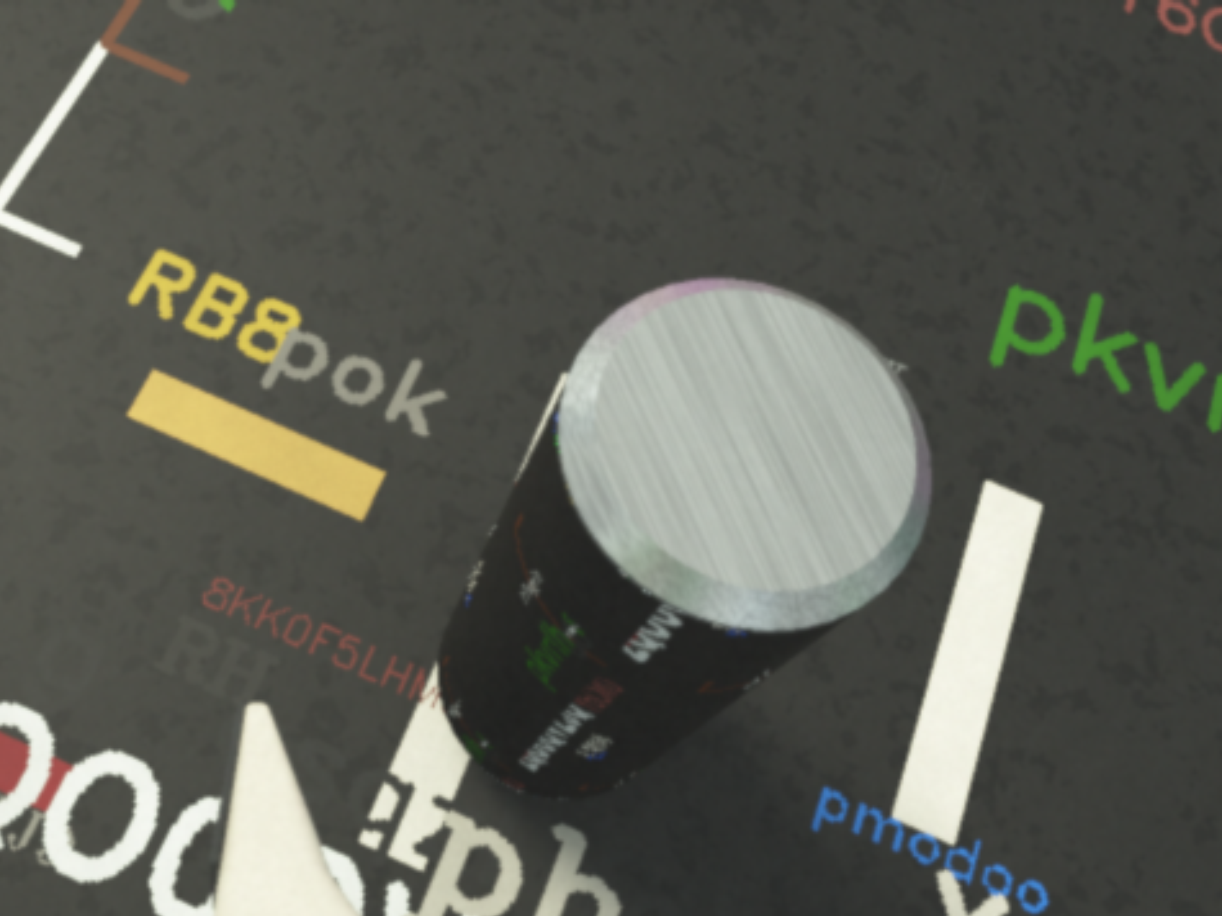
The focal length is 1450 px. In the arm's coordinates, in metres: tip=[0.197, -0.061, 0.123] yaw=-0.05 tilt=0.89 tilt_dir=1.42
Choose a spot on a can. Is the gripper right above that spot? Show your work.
Can: at (680, 533)
Spot straight below the gripper: (126, 888)
Offset right in the image ≈ 0.078 m
Offset up in the image ≈ 0.032 m
Image right, in the arm's axes = (cos(yaw), sin(yaw)) = (cos(-0.05), sin(-0.05)) = (0.999, -0.050)
Image up, in the arm's axes = (-sin(yaw), cos(yaw)) = (0.050, 0.999)
Move = offset right · image right + offset up · image up = 0.078 · (0.999, -0.050) + 0.032 · (0.050, 0.999) = (0.080, 0.028) m
Goal = tip + move = (0.197, -0.061) + (0.080, 0.028) = (0.277, -0.033) m
Distance to move = √(0.080² + 0.028²) = 0.085 m
Lined up (within 0.02 m)? 0.085 ≥ 0.02, so no
